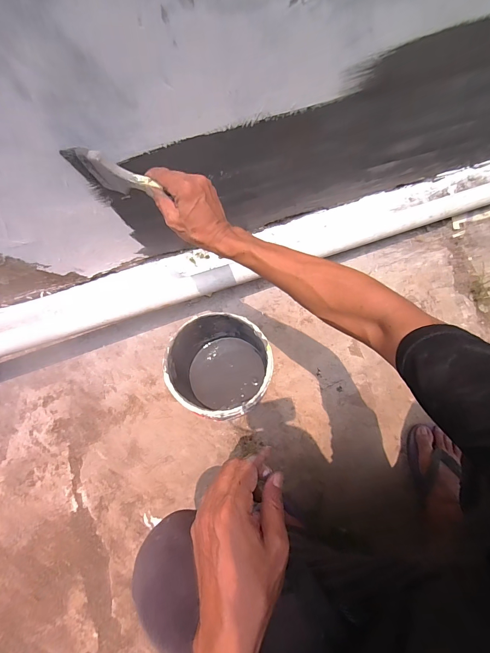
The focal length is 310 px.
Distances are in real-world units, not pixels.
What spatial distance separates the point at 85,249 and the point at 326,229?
1.787 ft

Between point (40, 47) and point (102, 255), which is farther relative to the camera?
point (102, 255)

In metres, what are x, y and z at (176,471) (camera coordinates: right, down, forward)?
(-0.142, 0.302, 0.649)

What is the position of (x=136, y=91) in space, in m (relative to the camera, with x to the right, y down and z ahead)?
(-0.141, -0.304, 0.405)

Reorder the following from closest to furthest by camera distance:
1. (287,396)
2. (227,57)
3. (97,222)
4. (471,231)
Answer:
(227,57) → (97,222) → (287,396) → (471,231)

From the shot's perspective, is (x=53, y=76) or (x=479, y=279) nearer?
(x=53, y=76)

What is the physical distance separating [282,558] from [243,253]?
32.4 cm

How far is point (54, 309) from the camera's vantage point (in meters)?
0.77

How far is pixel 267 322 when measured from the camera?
728 mm

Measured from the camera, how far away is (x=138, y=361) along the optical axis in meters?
0.72

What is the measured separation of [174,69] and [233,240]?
0.22m

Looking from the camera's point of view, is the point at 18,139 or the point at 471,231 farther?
the point at 471,231

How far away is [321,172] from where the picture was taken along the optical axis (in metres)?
0.67

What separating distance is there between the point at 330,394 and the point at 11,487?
0.69 m

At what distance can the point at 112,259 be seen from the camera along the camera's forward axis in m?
0.72

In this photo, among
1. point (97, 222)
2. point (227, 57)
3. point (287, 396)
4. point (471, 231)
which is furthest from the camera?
point (471, 231)

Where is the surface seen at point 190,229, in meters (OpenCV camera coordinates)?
(-0.073, -0.128, 0.413)

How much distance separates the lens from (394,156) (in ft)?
2.13

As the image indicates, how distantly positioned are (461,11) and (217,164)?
0.39 metres

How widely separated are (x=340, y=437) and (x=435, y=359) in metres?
0.43

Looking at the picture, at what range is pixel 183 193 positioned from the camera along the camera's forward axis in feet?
1.30

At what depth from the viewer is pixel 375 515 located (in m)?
0.58

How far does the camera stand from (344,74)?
0.46 metres
